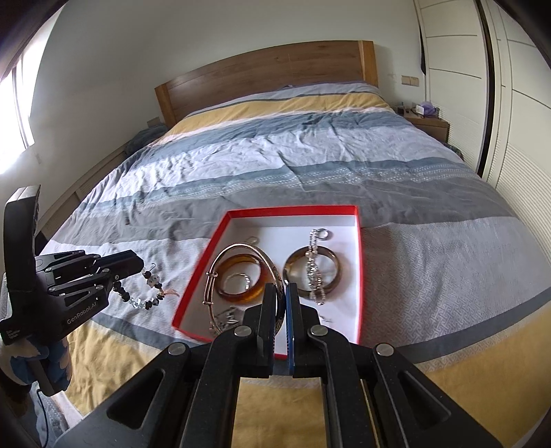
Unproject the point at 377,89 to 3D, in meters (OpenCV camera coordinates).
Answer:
(0.680, -1.017, 1.118)

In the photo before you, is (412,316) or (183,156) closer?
(412,316)

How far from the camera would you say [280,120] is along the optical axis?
0.940 metres

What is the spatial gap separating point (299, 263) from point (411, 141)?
609 millimetres

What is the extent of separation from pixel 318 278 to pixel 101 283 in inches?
9.27

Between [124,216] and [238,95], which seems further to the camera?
[238,95]

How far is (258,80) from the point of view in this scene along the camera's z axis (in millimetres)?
1339

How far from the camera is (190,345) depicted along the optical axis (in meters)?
0.223

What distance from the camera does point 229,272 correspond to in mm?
298

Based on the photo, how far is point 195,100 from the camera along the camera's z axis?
1.458m

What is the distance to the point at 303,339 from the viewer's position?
0.251 feet

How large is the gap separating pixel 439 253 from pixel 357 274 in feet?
0.439

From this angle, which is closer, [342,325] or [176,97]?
[342,325]

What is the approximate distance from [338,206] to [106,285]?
292mm

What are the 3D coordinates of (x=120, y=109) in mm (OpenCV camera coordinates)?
(-1561, -1228, 1351)

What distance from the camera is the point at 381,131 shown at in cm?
65.7

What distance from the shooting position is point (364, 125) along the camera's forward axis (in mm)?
737
